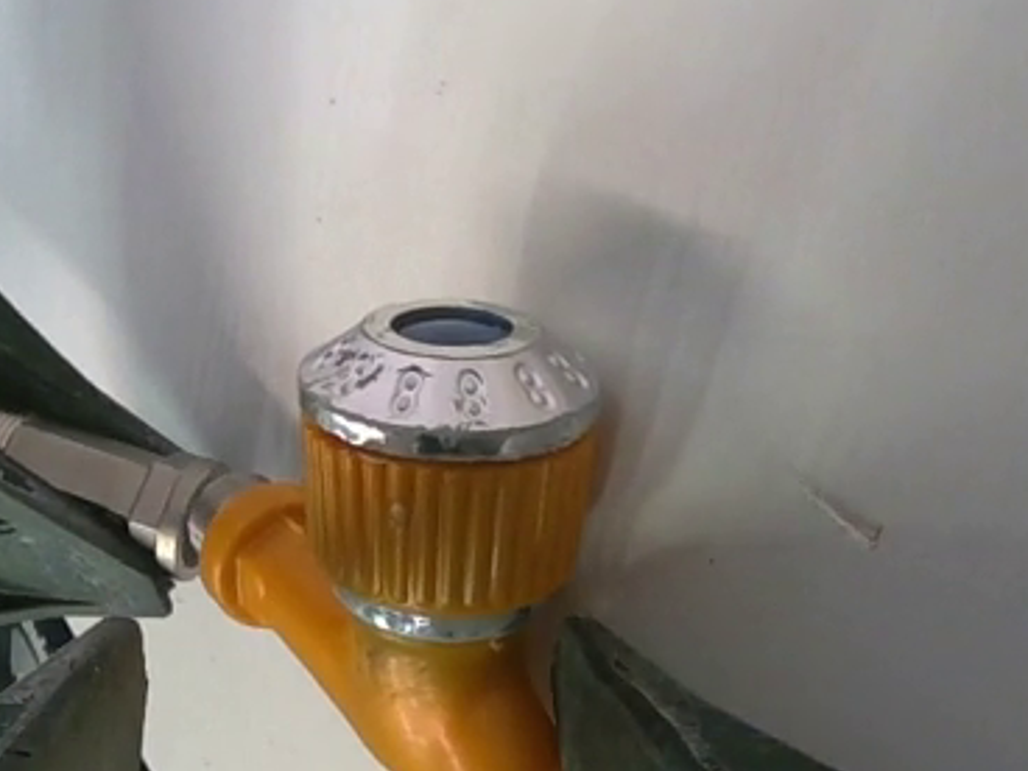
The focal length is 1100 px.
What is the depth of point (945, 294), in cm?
10.7
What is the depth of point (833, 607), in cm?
12.1
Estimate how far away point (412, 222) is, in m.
0.182
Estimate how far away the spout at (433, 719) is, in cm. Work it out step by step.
Actual span ≈ 2.5 cm
Edges: (381, 758), (523, 654)
Span in pixels = √((523 - 381)² + (758 - 654)²) = 176 px
Depth = focal length × actual span / span in pixels = 1100 × 2.5 / 176 = 15.6 cm
